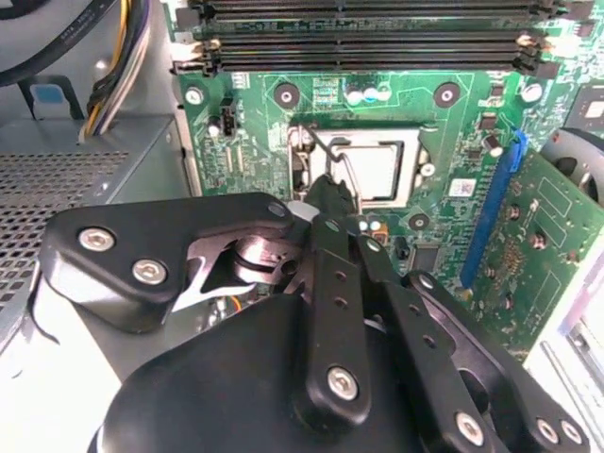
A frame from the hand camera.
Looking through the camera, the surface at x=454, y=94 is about 0.177 m away.
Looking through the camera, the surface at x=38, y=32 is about 0.173 m away.
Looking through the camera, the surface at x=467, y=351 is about 0.101 m away.
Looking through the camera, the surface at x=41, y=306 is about 0.075 m away.
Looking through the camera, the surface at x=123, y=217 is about 0.082 m away.
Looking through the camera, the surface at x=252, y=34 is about 0.159 m away.
